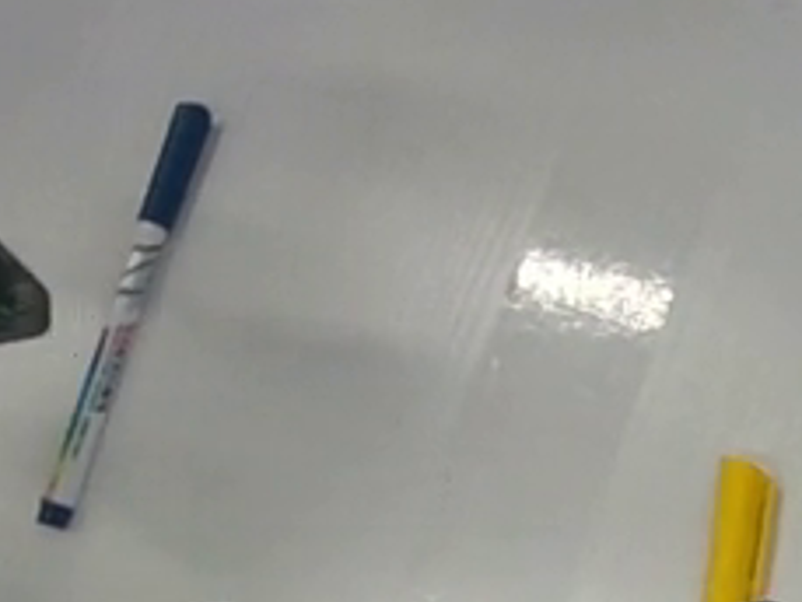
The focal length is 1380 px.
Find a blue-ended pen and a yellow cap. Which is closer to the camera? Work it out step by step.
Blue-ended pen: at (194, 120), depth ≈ 43.7 cm
Yellow cap: at (744, 512), depth ≈ 35.0 cm
Depths: 35.0 < 43.7
Closer to the camera: yellow cap
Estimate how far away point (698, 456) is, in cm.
36.6
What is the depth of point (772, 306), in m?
0.369
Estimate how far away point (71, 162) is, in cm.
45.8
